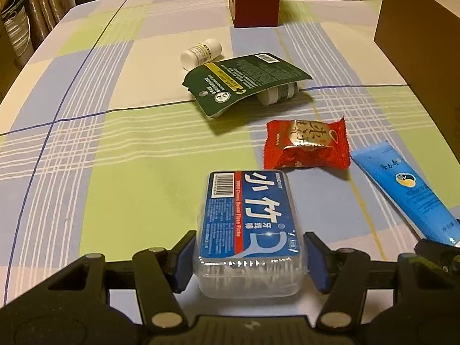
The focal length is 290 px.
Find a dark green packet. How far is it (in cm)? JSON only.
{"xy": [220, 84], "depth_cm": 26.1}
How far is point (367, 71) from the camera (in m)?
0.334
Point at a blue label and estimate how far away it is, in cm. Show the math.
Pixel: (248, 213)
Edge pixels: (204, 214), (292, 214)
Size in pixels = 292 - 204 = 88 px
True size ≈ 4.6 cm
Depth = focal length * true size / size in pixels = 290 * 4.6 / 88 = 15.2 cm
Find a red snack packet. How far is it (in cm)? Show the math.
Pixel: (295, 143)
Edge pixels: (265, 143), (347, 143)
Size in pixels = 347 - 265 = 82 px
True size ≈ 6.6 cm
Depth = focal length * true size / size in pixels = 290 * 6.6 / 82 = 23.3 cm
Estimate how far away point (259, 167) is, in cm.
23.5
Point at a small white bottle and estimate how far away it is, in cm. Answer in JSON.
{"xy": [203, 52], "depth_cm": 31.0}
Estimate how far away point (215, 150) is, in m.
0.247
